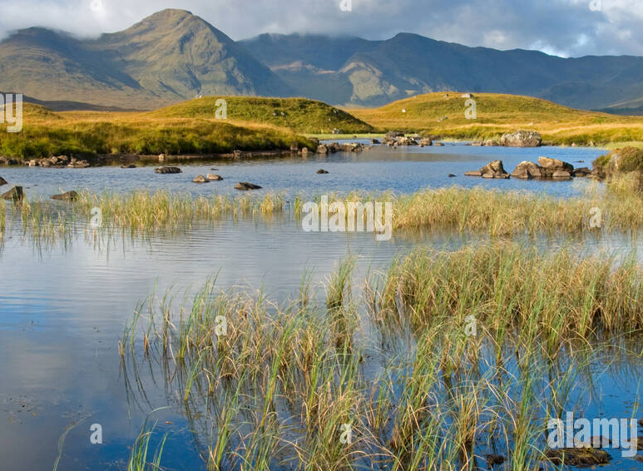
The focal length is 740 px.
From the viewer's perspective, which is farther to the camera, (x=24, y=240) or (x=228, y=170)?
(x=228, y=170)

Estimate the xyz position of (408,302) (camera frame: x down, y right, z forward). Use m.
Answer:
(1.21, 1.57, 13.28)

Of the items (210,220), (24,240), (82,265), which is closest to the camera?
(82,265)

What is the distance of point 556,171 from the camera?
4578cm

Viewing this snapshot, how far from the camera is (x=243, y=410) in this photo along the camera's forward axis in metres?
8.75

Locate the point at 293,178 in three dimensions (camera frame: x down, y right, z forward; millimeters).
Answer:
(-3445, -1697, 44986)

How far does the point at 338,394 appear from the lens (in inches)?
319

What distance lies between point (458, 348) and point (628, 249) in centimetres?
1117

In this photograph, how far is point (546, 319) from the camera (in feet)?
36.8

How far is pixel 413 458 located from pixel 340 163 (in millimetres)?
53534

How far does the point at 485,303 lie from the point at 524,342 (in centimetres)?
94

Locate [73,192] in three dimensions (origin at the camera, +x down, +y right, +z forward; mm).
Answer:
(-1763, -10259, 31033)

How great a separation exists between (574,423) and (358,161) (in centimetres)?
5690

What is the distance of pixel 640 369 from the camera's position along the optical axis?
10.3 m

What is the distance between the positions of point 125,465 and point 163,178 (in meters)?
37.1

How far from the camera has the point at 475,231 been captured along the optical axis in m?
21.9

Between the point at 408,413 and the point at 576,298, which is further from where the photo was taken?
the point at 576,298

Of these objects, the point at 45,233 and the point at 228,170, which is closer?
the point at 45,233

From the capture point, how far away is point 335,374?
9.41 meters

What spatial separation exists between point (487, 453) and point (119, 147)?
63.2 metres

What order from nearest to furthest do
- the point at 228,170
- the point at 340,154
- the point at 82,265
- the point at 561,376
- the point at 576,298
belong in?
the point at 561,376, the point at 576,298, the point at 82,265, the point at 228,170, the point at 340,154

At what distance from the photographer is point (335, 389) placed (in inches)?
340

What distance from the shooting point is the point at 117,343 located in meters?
11.5
